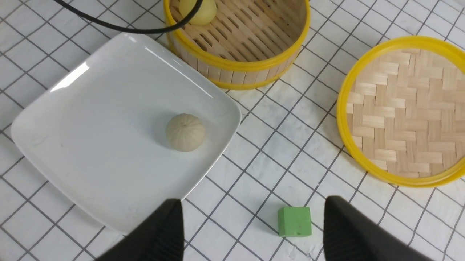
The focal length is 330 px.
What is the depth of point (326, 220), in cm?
11.4
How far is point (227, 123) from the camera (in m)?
0.475
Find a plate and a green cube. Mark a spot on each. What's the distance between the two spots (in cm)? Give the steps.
Plate: pixel (88, 131), depth ≈ 45.5 cm
Green cube: pixel (294, 220), depth ≈ 41.0 cm
Gap in the image plane ≈ 29.9 cm
Depth gap = 45.5 - 41.0 = 4.5 cm
Straight-line distance = √(gap in the image plane² + depth gap²) = √(29.9² + 4.5²) = 30.2 cm
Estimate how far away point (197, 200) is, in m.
0.439
